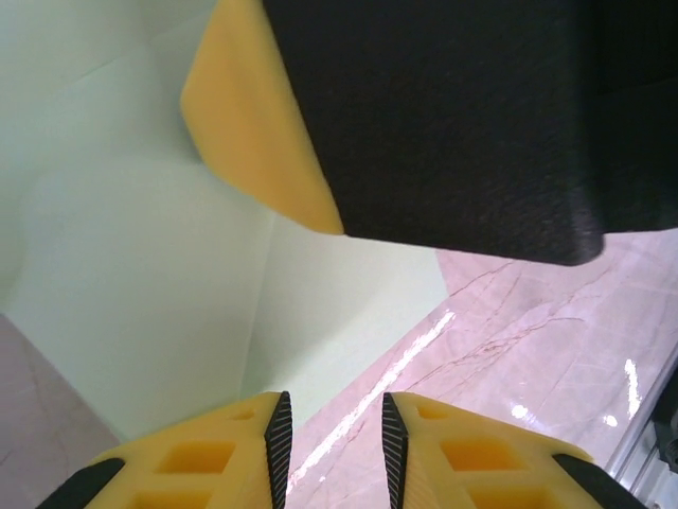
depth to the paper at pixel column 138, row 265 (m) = 0.08
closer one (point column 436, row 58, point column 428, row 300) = point column 436, row 58
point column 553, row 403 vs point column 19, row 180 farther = point column 553, row 403
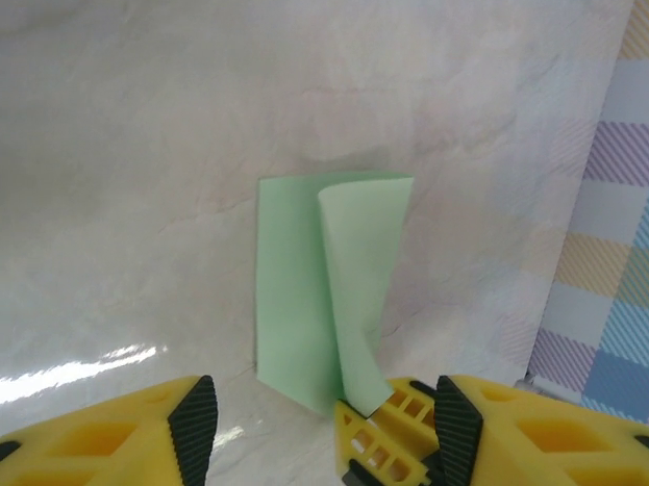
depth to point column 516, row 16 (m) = 0.29
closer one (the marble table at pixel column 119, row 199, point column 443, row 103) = marble table at pixel column 119, row 199
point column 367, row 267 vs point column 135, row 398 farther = point column 367, row 267
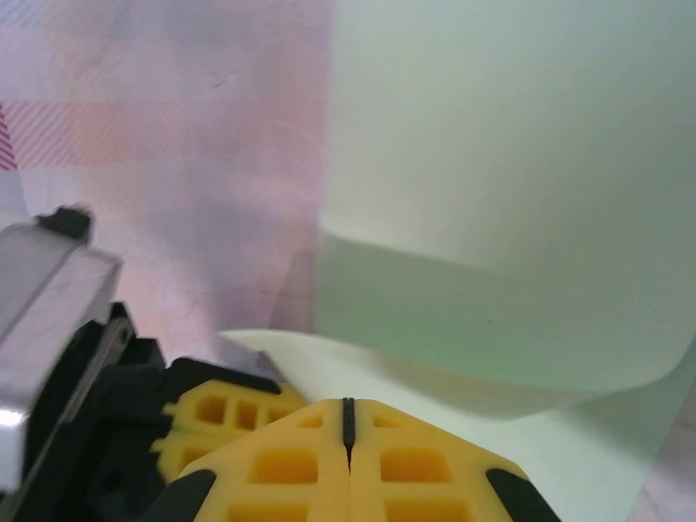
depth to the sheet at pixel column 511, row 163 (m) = 0.09
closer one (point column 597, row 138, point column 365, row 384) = point column 597, row 138
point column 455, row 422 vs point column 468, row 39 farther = point column 455, row 422
